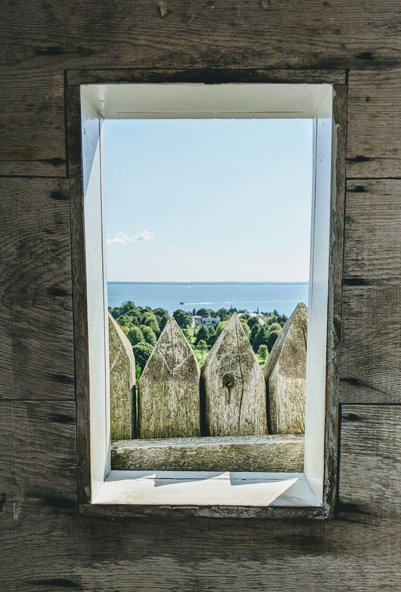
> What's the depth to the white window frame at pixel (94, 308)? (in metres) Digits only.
1.2
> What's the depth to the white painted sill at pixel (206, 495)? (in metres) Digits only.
1.2
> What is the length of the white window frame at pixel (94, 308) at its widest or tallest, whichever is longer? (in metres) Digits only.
1.0
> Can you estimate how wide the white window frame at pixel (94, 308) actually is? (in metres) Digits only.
0.6
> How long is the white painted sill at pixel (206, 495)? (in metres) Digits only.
0.5
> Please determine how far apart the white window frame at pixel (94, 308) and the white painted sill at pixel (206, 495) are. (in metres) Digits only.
0.5
